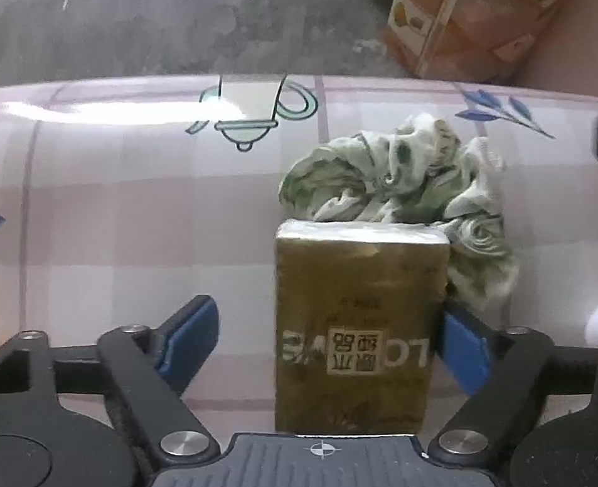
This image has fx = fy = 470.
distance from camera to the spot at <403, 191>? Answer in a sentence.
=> From where the picture was taken, the spot at <403, 191> is about 16.0 cm away.
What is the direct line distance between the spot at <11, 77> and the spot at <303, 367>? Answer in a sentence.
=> The real-world distance between the spot at <11, 77> and the spot at <303, 367> is approximately 81.4 cm.
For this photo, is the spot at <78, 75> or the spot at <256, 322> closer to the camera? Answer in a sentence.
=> Between the spot at <256, 322> and the spot at <78, 75>, the nearer to the camera turns out to be the spot at <256, 322>.
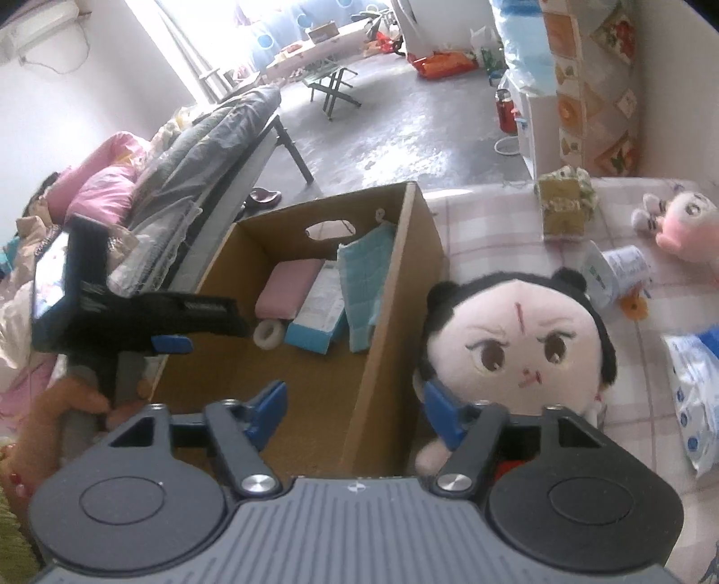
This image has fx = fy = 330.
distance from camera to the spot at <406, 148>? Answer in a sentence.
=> From where the picture was taken, the spot at <406, 148> is about 138.4 cm away.
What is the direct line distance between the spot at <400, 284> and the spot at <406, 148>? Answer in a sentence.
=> The real-world distance between the spot at <400, 284> and the spot at <406, 148> is approximately 131.1 cm.
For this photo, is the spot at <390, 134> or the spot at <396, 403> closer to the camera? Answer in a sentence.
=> Between the spot at <396, 403> and the spot at <390, 134>, the nearer to the camera turns out to be the spot at <396, 403>.
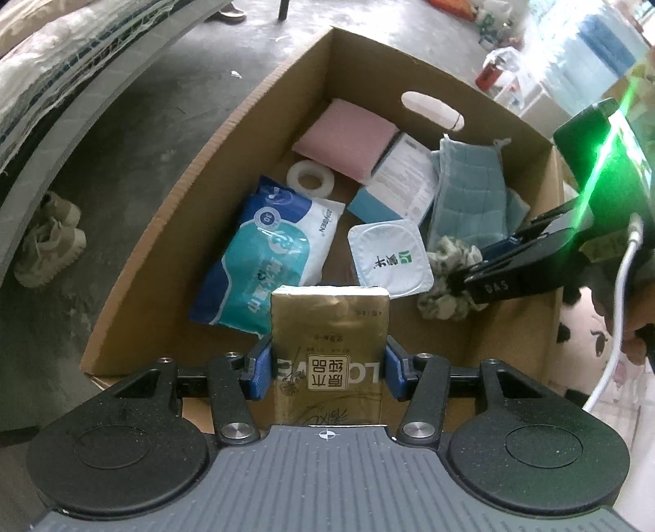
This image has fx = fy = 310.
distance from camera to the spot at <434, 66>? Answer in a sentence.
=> From where the picture was taken, the spot at <434, 66> is about 25.2 cm away.
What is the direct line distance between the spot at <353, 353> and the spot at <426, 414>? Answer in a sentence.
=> The real-world distance between the spot at <353, 353> and the spot at <426, 414> is approximately 5.6 cm.
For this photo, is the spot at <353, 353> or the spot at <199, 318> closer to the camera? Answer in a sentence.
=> Between the spot at <199, 318> and the spot at <353, 353>, the nearer to the camera turns out to be the spot at <353, 353>.
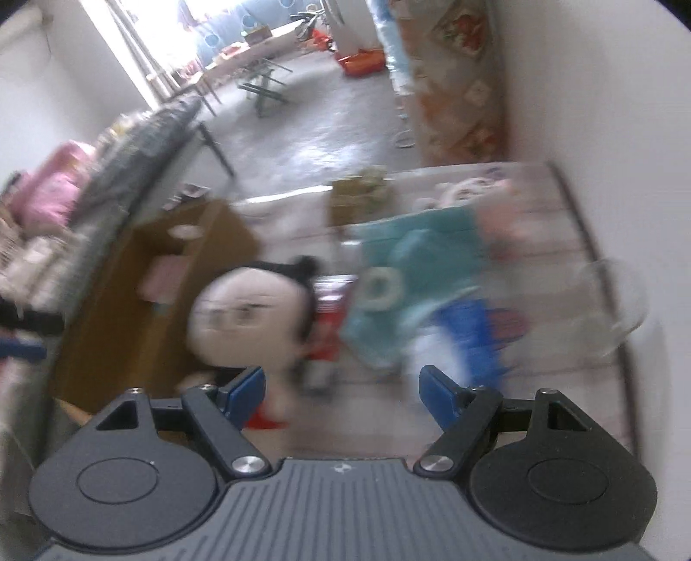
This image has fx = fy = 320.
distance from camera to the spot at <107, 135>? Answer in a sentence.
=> From where the picture was taken, the spot at <107, 135> is about 100.1 cm away.
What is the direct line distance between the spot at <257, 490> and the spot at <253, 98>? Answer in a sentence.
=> The real-world distance between the spot at <257, 490> and the spot at <253, 98> is approximately 291.2 cm.
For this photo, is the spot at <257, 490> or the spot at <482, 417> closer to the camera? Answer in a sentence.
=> Between the spot at <482, 417> and the spot at <257, 490>, the nearer to the camera turns out to be the spot at <257, 490>.
